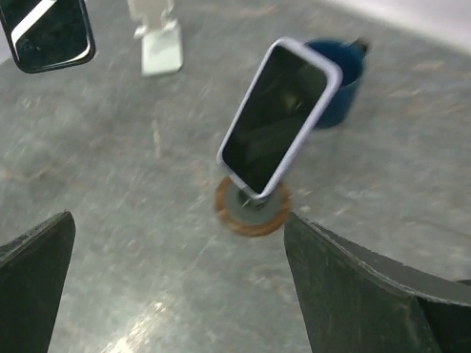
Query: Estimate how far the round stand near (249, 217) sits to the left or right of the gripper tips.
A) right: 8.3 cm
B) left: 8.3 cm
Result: A
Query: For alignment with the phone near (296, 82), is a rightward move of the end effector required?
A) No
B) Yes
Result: B
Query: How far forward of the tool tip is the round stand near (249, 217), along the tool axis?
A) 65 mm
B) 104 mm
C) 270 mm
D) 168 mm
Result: D
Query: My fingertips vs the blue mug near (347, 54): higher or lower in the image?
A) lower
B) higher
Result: A
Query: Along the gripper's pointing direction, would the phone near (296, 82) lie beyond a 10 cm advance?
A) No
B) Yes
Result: B
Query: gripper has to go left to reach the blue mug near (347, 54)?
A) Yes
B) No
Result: B
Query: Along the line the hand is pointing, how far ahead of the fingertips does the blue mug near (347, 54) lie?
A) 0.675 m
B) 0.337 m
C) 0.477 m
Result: B
